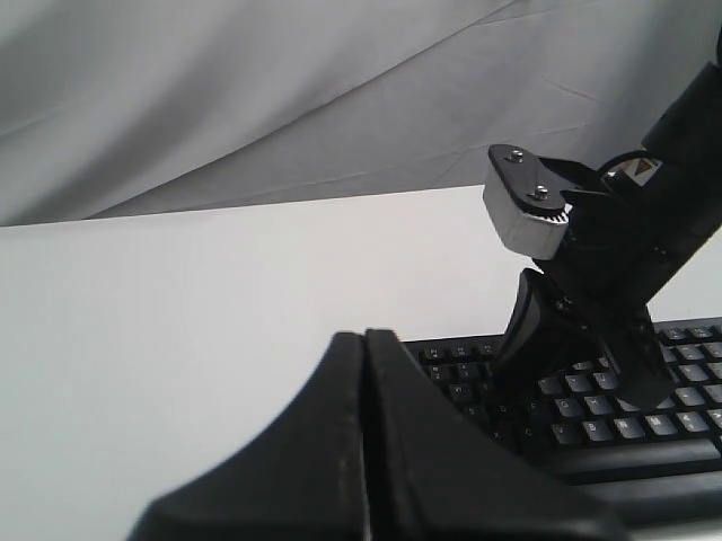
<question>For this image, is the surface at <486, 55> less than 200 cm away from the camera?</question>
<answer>yes</answer>
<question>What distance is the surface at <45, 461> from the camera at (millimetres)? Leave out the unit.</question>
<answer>347</answer>
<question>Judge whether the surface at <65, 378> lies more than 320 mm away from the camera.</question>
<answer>yes</answer>
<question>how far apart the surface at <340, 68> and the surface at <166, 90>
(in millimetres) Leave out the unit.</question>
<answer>278</answer>
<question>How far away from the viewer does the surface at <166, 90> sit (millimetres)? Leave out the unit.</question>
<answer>872</answer>
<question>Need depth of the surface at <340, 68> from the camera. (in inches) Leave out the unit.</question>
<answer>36.1</answer>
